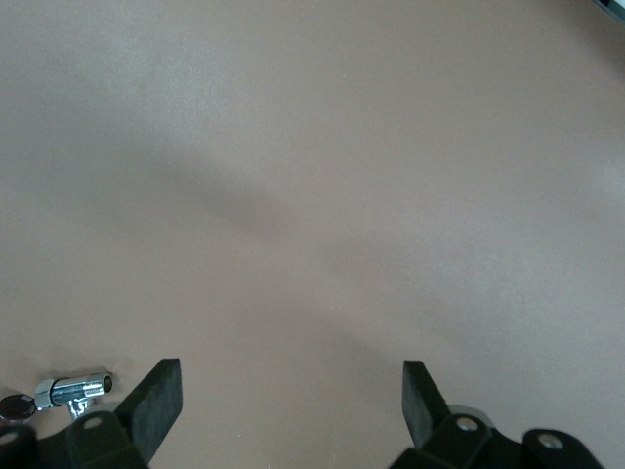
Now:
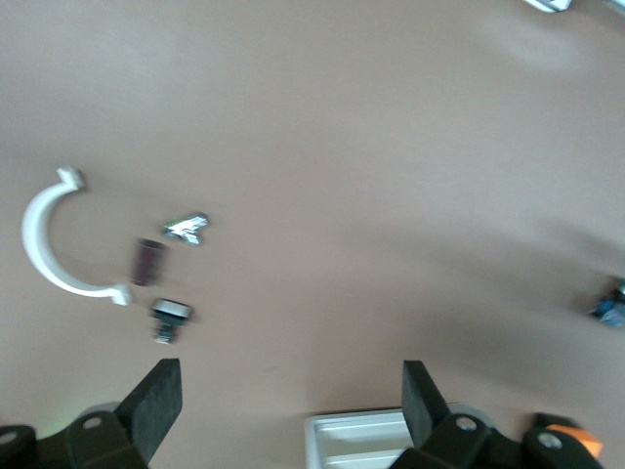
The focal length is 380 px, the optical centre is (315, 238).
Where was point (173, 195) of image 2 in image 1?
[69, 337]
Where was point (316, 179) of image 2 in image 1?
[294, 358]
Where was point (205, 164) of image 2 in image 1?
[126, 302]
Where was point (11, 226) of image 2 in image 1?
out of view
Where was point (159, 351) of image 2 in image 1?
out of view
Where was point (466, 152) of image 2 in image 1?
[542, 363]
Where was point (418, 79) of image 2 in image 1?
[487, 240]
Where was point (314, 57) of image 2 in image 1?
[328, 177]
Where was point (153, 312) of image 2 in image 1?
out of view
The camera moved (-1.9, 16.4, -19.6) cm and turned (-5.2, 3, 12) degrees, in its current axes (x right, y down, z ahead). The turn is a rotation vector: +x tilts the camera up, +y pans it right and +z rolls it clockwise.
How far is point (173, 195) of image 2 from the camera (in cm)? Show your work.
Match in image 1: (69, 337)
Lens distortion: small
Corrected for the turn = (69, 337) rotated by (5.2, -3, -12) degrees = (70, 355)
Shift in y = 355 - 195 = 160 px
Pixels from centre = 355 - 238 = 117 px
Depth = (focal length * move down - pixels from centre * move ahead) / shift = (380 * 16.4 - 117 * (-19.6)) / 160 = (6232 - (-2293.2)) / 160 = 8525.2 / 160 = 53.3 cm
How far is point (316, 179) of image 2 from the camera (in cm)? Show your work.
Match in image 1: (294, 358)
Lens distortion: small
Corrected for the turn = (294, 358) rotated by (5.2, -3, -12) degrees = (296, 325)
Shift in y = 325 - 179 = 146 px
Pixels from centre = 325 - 238 = 87 px
Depth = (focal length * move down - pixels from centre * move ahead) / shift = (380 * 16.4 - 87 * (-19.6)) / 146 = (6232 - (-1705.2)) / 146 = 7937.2 / 146 = 54.4 cm
